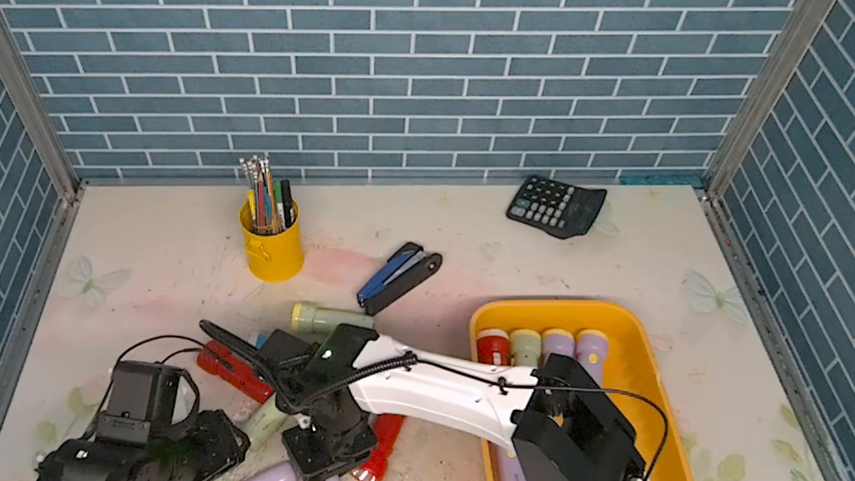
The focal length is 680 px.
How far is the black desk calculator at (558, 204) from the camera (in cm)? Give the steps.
Endpoints: (521, 185), (595, 222)
True size ≈ 14.5 cm
Size in the image = √((595 − 521)² + (222 − 185)²) = 83 px
Distance from the camera = focal length × true size / size in the image = 680 × 14.5 / 83 = 118.8 cm
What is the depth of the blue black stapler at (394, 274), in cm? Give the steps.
Endpoints: (356, 297), (433, 250)
True size ≈ 14.9 cm
Size in the image = √((433 − 356)² + (297 − 250)²) = 90 px
Distance from the camera = focal length × true size / size in the image = 680 × 14.9 / 90 = 112.6 cm
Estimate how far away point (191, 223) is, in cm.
119.6
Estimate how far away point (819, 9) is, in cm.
99.1
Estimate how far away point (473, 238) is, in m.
1.171
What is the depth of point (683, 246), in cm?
117.1
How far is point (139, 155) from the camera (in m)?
1.248
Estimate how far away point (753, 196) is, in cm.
117.9
